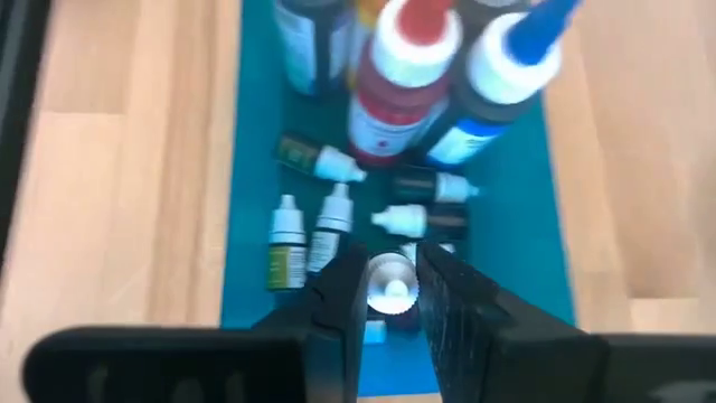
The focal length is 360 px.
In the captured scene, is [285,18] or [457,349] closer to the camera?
[457,349]

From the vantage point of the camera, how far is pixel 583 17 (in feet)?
0.81

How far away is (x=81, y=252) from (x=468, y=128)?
0.20m

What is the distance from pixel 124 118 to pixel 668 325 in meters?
0.33

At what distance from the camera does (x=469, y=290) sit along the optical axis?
0.07 m

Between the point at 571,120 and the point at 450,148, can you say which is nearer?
the point at 450,148

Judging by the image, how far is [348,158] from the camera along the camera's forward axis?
7.35 inches

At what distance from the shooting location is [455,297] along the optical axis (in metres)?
0.07

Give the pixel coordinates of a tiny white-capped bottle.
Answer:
(389, 281)

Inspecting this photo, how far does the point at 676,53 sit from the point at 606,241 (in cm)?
15.0

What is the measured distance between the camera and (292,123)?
205mm

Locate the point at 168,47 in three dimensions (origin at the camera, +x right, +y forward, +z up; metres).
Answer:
(-0.113, 0.214, 0.091)

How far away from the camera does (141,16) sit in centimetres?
21.7

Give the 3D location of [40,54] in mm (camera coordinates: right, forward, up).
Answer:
(-183, 207, 84)

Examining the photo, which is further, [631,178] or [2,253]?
[631,178]

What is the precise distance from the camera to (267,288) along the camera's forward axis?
0.17 metres

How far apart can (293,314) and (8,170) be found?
218 mm

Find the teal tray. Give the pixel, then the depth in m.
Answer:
[252,213], 0.191 m

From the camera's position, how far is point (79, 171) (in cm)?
19.3
